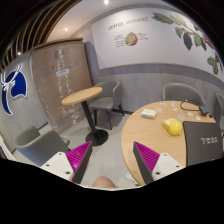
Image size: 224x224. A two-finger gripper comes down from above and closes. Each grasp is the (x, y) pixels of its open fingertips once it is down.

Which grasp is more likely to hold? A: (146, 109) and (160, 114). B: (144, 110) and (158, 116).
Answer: B

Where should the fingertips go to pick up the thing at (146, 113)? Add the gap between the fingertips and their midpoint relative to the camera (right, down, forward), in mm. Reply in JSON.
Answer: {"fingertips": [[144, 118], [157, 113]], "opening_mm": 77, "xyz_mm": [182, 18, 383]}

